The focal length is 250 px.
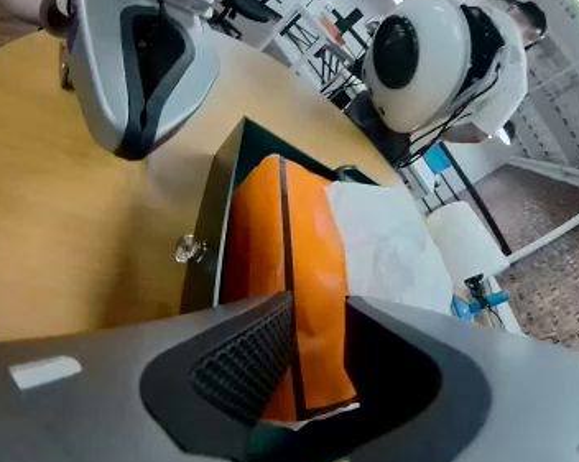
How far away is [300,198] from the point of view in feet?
0.466

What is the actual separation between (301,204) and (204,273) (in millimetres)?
63

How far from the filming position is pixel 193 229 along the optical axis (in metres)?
0.168

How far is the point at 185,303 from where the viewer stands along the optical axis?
0.134 m

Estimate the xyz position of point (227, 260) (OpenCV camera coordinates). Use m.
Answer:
(-0.035, 0.017, 0.144)

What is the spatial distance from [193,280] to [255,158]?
12.6 cm

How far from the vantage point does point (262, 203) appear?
138 mm

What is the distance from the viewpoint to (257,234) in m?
0.131

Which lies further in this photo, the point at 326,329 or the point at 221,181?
the point at 221,181

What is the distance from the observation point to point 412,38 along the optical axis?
1.105 feet

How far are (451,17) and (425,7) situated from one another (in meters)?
0.059

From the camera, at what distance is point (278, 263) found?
0.383 feet

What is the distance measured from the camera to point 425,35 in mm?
312

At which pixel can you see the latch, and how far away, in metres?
(189, 249), 0.148 metres

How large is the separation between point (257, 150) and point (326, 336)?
16.2cm

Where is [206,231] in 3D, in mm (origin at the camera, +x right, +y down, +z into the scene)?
(-48, 1, 145)
